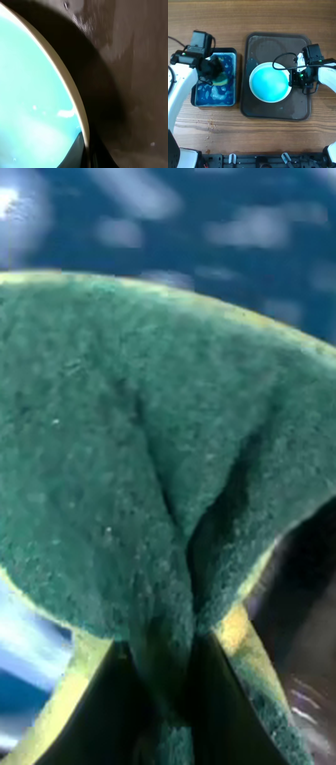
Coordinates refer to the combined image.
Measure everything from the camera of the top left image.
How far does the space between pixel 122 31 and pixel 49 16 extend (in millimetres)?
43

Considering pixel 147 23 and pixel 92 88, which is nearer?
pixel 147 23

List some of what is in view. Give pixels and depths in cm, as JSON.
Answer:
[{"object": "teal plate", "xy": [2, 93], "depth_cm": 12.0}]

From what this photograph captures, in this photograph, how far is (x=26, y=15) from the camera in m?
0.09

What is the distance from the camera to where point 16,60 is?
10.2 cm

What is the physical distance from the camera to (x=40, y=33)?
92 millimetres

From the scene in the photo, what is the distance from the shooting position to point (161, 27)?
0.07 meters

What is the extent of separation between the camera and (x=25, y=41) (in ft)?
0.30

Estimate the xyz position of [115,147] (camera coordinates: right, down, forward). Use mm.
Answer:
(20, 41, 98)

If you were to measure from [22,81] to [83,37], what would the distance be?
5.4 centimetres

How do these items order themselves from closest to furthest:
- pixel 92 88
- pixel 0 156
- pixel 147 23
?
pixel 147 23 < pixel 92 88 < pixel 0 156

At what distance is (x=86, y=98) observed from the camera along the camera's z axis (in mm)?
95

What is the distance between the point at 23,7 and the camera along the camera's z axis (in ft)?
0.30

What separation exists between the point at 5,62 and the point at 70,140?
7.0cm

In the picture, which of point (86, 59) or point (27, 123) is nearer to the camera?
point (86, 59)

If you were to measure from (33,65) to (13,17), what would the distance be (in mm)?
29

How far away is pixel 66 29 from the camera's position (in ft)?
0.28

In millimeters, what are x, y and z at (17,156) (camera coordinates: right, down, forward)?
(-62, 66, 141)
